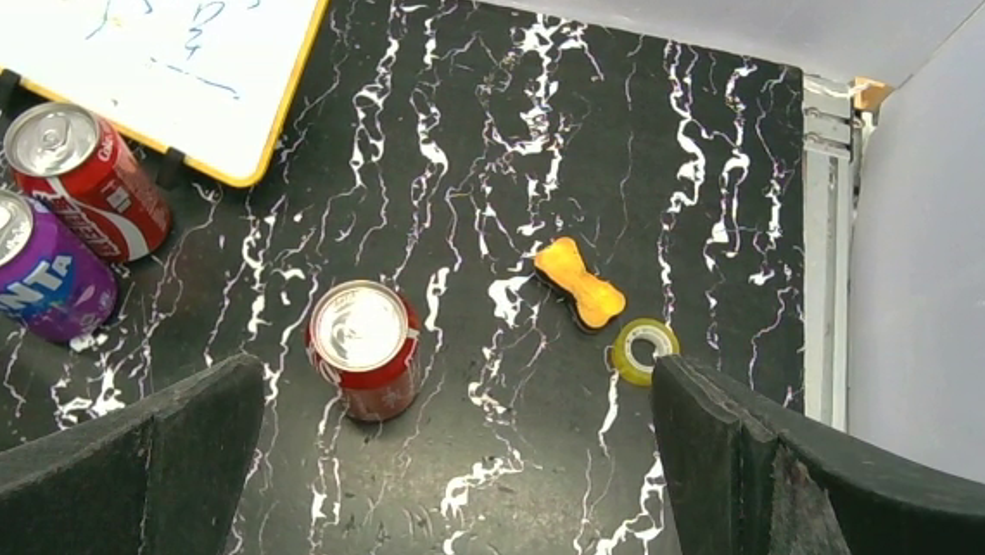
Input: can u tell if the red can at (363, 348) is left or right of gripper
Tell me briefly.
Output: Relative to the gripper, the red can at (363, 348) is on the left.
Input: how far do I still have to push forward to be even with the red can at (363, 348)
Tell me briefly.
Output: The approach depth from the fingertips to the red can at (363, 348) is about 0.132 m.
